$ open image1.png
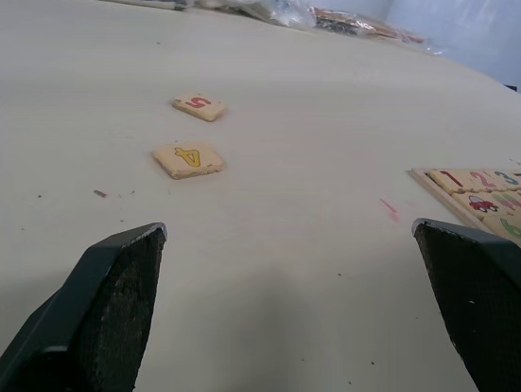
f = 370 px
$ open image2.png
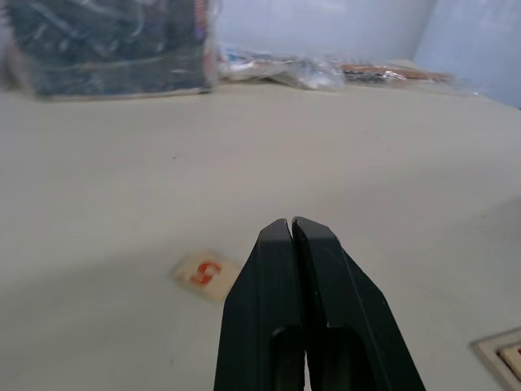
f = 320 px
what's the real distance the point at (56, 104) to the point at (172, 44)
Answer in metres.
0.155
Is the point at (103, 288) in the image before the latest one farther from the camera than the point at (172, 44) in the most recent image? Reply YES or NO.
NO
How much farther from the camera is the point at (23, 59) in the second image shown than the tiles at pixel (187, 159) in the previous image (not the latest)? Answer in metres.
0.129
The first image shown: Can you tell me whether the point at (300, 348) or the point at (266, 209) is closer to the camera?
point at (300, 348)
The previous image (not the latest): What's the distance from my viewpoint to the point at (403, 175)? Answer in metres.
0.284
